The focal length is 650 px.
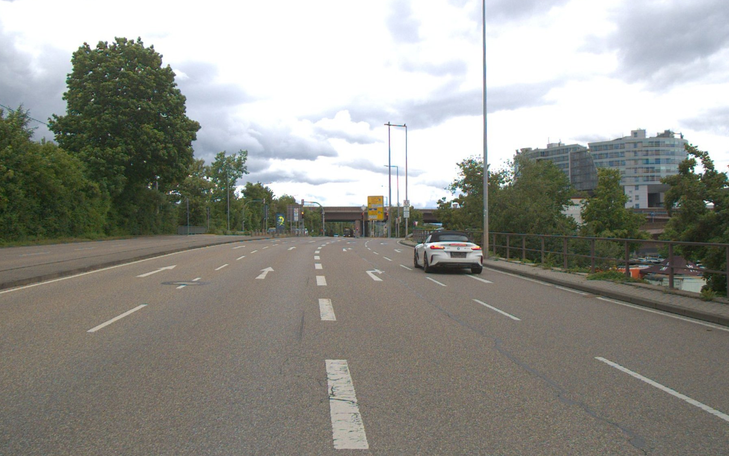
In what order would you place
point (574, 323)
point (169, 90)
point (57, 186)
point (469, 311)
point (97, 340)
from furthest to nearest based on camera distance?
point (169, 90)
point (57, 186)
point (469, 311)
point (574, 323)
point (97, 340)

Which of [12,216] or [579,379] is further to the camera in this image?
[12,216]

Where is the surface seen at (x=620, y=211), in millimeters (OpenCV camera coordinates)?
(27882, -1713, 71466)

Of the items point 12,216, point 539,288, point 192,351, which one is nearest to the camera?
point 192,351

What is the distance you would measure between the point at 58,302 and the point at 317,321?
5128 mm

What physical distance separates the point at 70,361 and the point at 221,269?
14133mm

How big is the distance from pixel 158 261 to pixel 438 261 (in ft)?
37.2

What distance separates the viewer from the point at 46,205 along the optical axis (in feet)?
131

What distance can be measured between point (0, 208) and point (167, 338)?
3069 cm

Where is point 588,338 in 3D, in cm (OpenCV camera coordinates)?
(314, 148, 918)

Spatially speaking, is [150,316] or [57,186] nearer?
[150,316]

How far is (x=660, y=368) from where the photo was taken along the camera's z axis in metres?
7.27

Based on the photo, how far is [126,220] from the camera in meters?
57.6

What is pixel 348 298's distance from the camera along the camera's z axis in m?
13.6

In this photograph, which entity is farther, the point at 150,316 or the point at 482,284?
the point at 482,284

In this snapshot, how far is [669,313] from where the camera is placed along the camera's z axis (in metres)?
12.2

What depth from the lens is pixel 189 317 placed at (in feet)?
34.5

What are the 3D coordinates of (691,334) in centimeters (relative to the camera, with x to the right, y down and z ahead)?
(486, 150, 978)

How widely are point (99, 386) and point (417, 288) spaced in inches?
418

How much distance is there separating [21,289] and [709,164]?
15.4m

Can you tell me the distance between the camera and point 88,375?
6.57 meters

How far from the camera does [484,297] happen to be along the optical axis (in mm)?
14152

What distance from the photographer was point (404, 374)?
6.77m
